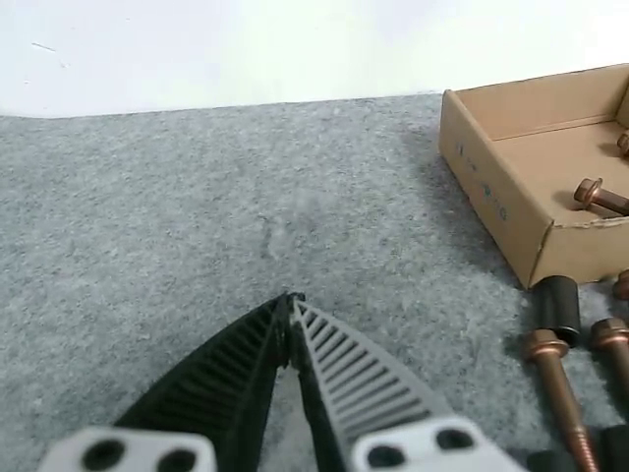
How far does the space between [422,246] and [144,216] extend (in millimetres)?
208

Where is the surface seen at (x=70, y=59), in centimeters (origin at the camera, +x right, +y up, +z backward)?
(-24.9, 18.0, -45.1)

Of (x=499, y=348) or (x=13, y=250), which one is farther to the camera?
(x=13, y=250)

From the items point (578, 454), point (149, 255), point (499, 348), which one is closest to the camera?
point (578, 454)

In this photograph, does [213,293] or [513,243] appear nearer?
[513,243]

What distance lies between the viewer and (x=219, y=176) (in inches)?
14.52

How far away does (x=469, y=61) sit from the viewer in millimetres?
413

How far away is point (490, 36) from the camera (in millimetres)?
397

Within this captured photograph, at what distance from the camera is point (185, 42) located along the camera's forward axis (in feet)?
1.404

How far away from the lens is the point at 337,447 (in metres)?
0.078

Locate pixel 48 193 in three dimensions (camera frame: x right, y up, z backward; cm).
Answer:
(-22.8, 3.7, -38.1)

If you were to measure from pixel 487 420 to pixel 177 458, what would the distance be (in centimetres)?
16.6

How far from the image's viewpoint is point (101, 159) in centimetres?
41.3

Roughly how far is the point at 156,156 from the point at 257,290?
7.98 inches

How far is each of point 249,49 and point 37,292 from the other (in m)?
0.281

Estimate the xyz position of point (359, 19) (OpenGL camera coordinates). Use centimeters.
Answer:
(4.0, 19.4, -39.8)

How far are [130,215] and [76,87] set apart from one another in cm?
22.1

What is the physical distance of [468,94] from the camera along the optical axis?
324 mm

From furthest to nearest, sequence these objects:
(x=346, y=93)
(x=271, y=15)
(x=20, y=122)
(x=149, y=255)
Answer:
(x=20, y=122)
(x=346, y=93)
(x=271, y=15)
(x=149, y=255)

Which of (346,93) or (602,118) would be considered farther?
(346,93)

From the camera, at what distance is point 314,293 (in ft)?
0.860

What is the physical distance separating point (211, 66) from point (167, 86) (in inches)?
2.18

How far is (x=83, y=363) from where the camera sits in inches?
9.72
